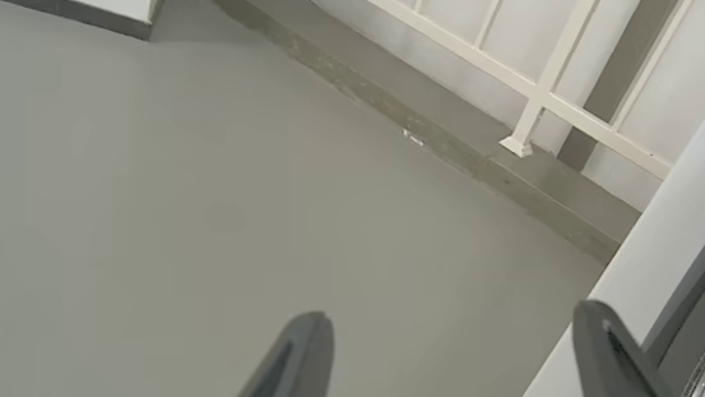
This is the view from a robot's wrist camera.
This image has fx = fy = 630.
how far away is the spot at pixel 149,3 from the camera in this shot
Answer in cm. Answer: 134.1 cm.
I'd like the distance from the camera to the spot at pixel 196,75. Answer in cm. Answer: 132.6 cm.
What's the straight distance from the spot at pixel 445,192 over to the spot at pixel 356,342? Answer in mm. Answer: 493 mm.
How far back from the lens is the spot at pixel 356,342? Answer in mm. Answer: 839 mm.
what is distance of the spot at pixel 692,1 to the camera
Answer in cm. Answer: 112.3 cm.
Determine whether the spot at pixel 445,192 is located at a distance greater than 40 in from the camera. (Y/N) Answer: Y.
